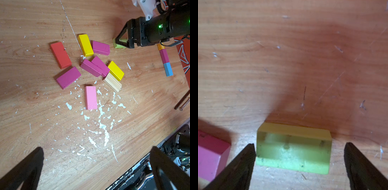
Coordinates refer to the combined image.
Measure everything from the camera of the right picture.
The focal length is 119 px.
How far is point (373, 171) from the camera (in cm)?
6.6
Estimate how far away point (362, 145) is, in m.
0.11
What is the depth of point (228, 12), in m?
0.10
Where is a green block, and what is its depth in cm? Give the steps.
Position in the image: (292, 148)
Edges: (256, 143), (330, 152)
Apparent size = sqrt((330 - 256)**2 + (152 - 143)**2) = 75 px
Real size ~ 5.7 cm
Distance from the camera = focal length * real size / apparent size = 119 * 5.7 / 75 = 9.0 cm
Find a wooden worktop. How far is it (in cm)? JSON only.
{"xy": [299, 42], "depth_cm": 10.2}
